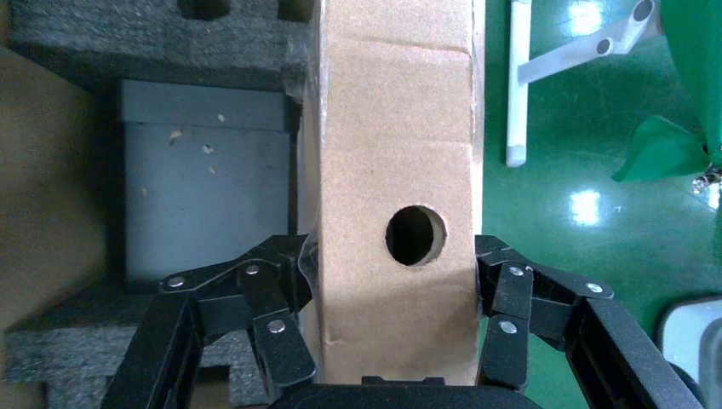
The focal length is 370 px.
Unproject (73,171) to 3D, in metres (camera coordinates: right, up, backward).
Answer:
(-0.283, 0.036, -0.359)

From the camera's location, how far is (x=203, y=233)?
1.369 feet

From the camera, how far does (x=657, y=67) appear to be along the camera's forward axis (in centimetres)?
54.9

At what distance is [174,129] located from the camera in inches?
15.48

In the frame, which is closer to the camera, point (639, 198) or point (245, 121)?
point (245, 121)

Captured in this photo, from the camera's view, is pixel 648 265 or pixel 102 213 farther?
pixel 648 265

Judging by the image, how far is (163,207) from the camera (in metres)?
0.403

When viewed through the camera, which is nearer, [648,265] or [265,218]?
[265,218]

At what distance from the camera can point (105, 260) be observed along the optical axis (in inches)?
15.73

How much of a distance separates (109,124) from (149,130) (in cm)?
4.0

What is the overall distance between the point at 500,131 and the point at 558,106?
98 millimetres

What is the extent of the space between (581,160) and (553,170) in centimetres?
5.0

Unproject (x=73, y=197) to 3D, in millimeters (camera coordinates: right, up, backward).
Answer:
(-284, 11, -361)

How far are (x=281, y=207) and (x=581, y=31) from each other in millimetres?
474

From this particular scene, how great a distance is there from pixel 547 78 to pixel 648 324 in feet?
1.480

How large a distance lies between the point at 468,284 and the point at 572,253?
518mm

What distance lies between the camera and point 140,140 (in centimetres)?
38.7

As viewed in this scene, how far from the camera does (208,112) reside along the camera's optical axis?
15.45 inches

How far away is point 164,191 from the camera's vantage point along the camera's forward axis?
401 millimetres

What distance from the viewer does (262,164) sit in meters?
0.424

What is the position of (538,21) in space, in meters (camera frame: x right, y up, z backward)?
(0.234, 0.250, -0.493)
